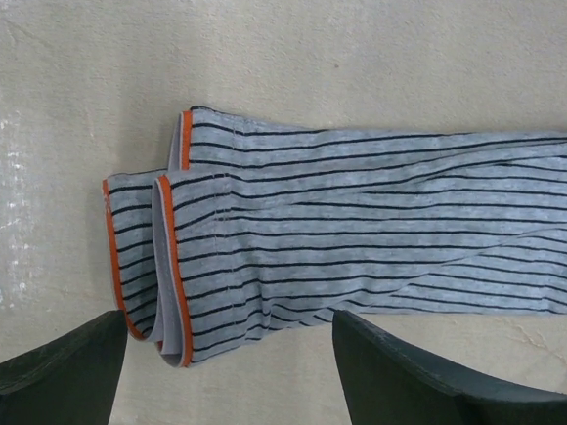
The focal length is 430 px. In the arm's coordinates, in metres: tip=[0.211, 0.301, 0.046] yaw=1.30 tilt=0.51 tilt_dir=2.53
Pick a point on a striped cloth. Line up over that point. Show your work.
Striped cloth: pixel (315, 223)
Spot straight below the gripper: (227, 312)
Error right in the image ≈ 0.038 m
Error up in the image ≈ 0.026 m
Image right, in the arm's axes = (cos(yaw), sin(yaw)) = (cos(1.30), sin(1.30)) = (0.267, 0.964)
Image up, in the arm's axes = (-sin(yaw), cos(yaw)) = (-0.964, 0.267)
Move = error right * image right + error up * image up = 0.038 * (0.267, 0.964) + 0.026 * (-0.964, 0.267) = (-0.015, 0.044) m
New position = tip + move = (0.211, 0.301) + (-0.015, 0.044) = (0.196, 0.345) m
Length of the move = sqrt((-0.015)^2 + 0.044^2) = 0.046 m
Lined up already (within 0.02 m)? 0.046 >= 0.02, so no
